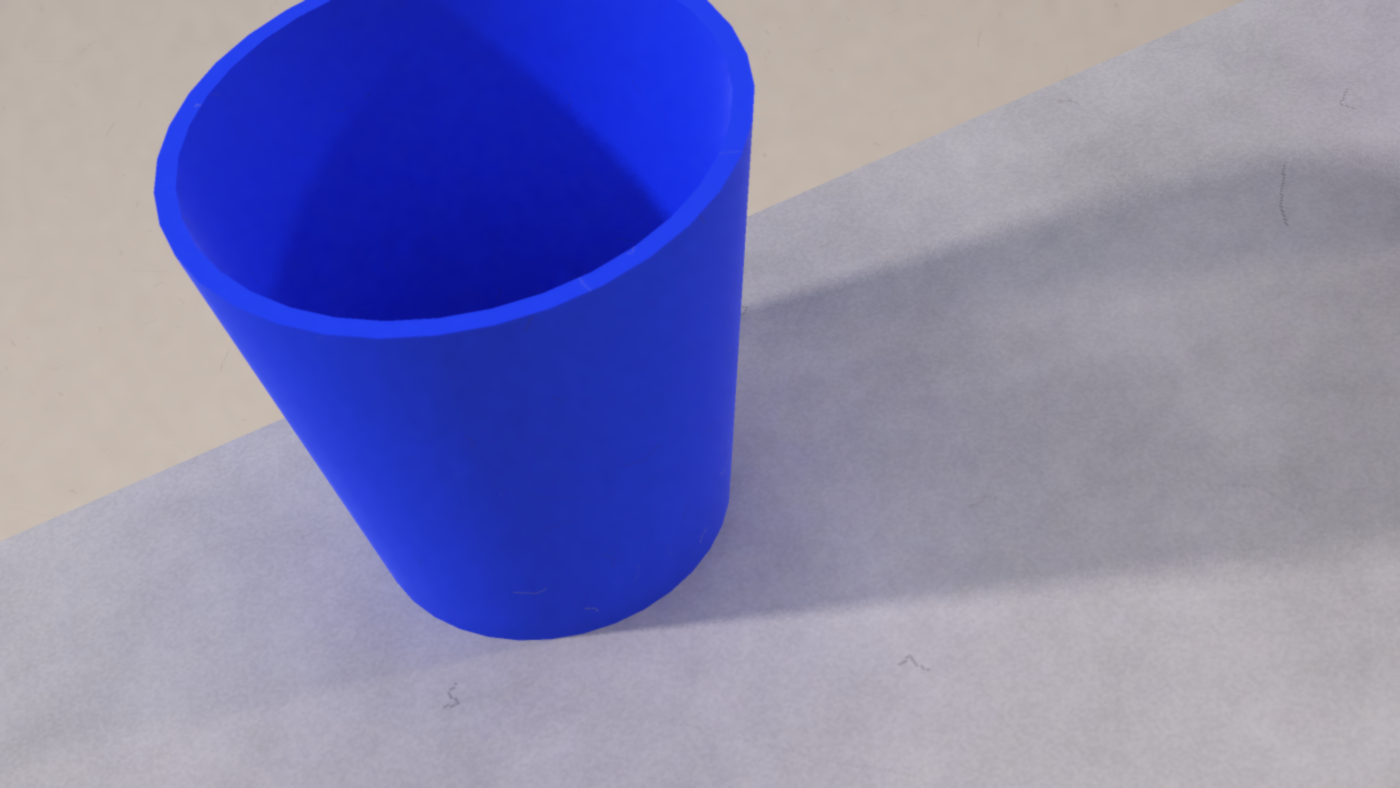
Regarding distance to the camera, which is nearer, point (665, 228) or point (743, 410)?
point (665, 228)

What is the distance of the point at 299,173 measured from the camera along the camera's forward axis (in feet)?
1.021

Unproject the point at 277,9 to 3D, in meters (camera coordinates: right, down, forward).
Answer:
(-0.320, -0.291, 1.577)

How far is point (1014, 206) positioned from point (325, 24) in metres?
0.130

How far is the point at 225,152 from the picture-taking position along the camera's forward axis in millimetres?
296

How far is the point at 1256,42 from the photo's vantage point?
39.4 cm

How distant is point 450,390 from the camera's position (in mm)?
262

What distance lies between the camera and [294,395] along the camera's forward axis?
0.276 meters

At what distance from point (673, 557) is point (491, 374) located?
0.064 meters

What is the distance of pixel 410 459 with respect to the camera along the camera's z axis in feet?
0.910

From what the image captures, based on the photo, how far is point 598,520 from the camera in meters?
0.294

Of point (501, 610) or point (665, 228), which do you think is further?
point (501, 610)

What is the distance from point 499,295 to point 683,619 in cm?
6.4

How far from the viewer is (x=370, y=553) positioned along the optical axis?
33.4cm

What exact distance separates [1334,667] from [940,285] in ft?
0.324

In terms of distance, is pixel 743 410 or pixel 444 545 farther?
pixel 743 410

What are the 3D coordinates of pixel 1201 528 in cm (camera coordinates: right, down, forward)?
(7.6, 2.0, 31.6)
